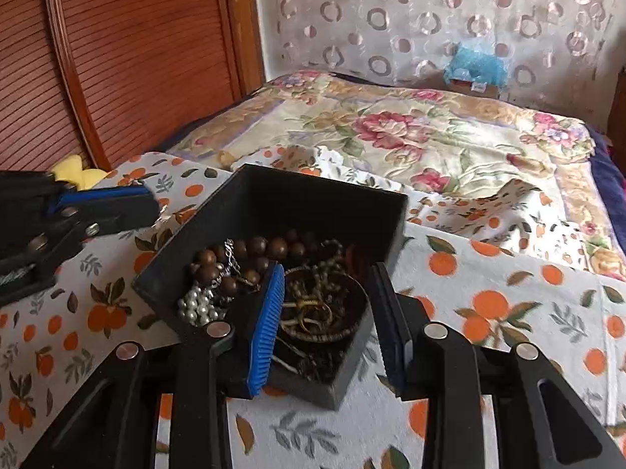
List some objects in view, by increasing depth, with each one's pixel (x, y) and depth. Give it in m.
1. black box: [255, 200], 0.237 m
2. blue plastic bag: [467, 65], 1.608 m

